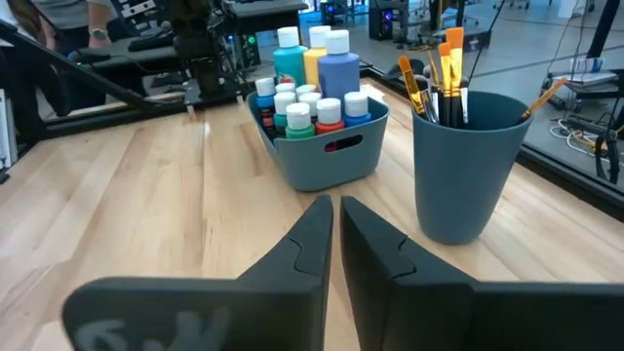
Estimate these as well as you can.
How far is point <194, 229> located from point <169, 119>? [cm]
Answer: 39.5 centimeters.
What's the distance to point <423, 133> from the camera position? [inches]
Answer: 9.7 inches.
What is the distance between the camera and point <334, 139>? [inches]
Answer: 13.5 inches.
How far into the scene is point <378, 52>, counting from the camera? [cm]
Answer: 443.1 centimeters.
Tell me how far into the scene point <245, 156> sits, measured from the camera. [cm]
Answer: 48.5 centimeters.
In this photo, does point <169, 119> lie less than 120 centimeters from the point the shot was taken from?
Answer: Yes.
